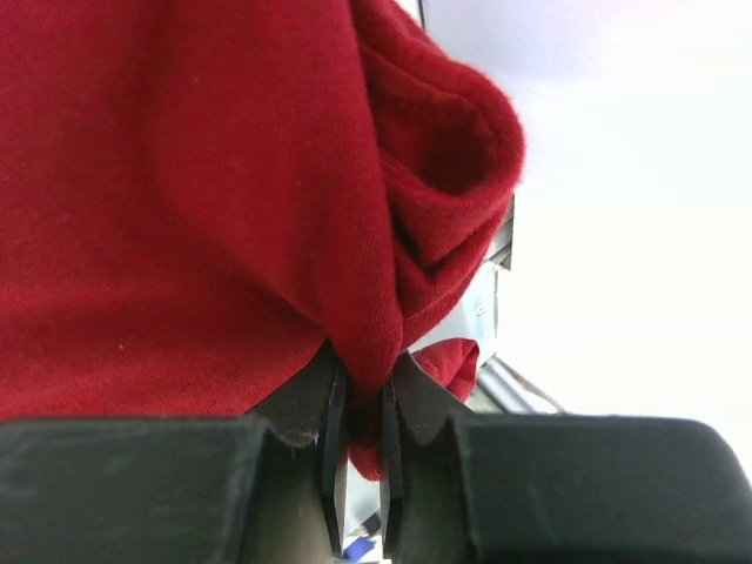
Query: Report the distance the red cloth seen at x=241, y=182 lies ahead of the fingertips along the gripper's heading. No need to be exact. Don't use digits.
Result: four centimetres
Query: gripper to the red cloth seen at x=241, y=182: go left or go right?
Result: left
